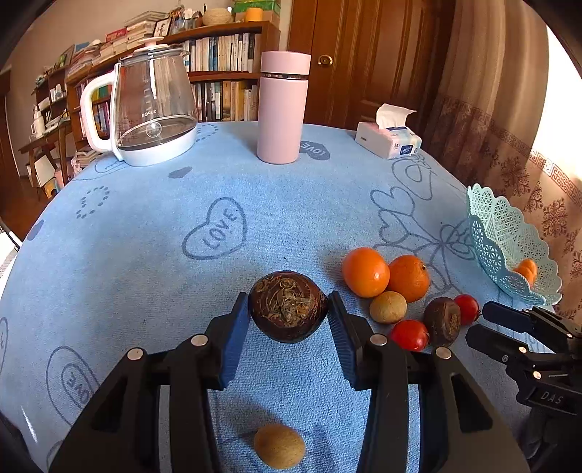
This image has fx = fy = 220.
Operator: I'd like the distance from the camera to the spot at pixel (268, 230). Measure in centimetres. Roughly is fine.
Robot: That's 21 cm.
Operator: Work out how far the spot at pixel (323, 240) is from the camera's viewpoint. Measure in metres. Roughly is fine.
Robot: The spot at pixel (323, 240) sits about 0.21 m away.
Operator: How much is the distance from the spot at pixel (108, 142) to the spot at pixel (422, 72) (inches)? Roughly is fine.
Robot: Just about 53 in.
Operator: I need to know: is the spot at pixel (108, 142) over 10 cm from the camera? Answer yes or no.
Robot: yes
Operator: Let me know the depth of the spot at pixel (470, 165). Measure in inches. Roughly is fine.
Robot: Maybe 26 in.
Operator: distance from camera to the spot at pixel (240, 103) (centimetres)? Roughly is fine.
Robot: About 92 cm.
